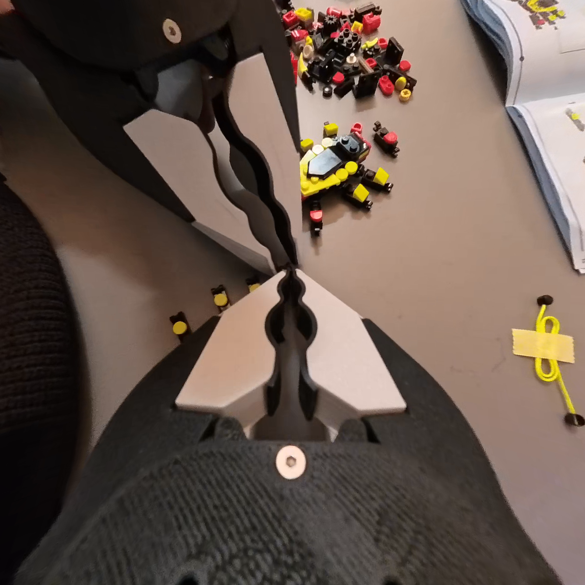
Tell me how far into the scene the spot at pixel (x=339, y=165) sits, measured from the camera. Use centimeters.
About 15.8 centimeters.
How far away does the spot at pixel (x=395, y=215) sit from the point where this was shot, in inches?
About 6.8 inches.
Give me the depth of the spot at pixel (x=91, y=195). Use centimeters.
About 18.4 centimeters.
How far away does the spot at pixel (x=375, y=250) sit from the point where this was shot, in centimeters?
About 16.7 centimeters.
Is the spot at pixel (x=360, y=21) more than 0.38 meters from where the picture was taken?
No.
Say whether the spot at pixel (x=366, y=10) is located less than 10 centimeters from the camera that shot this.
No.
